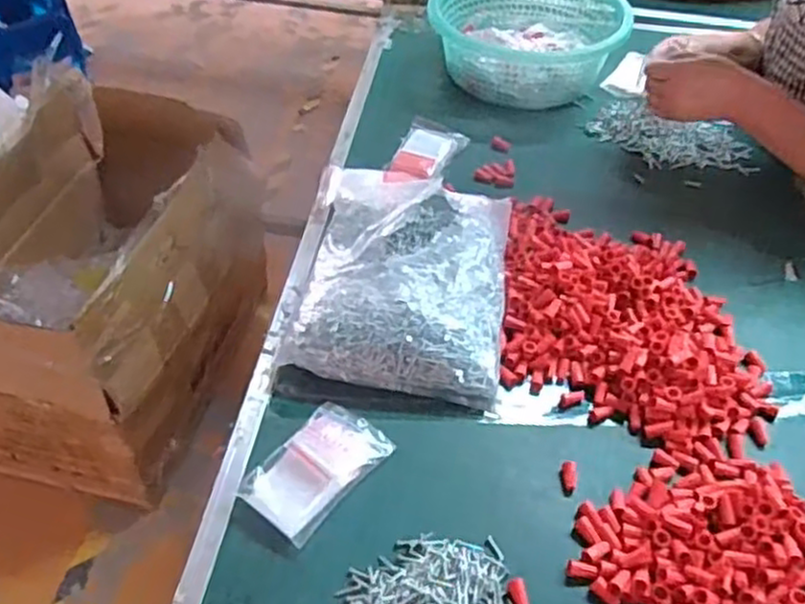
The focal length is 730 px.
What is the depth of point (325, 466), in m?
0.596
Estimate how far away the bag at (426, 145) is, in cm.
92.6
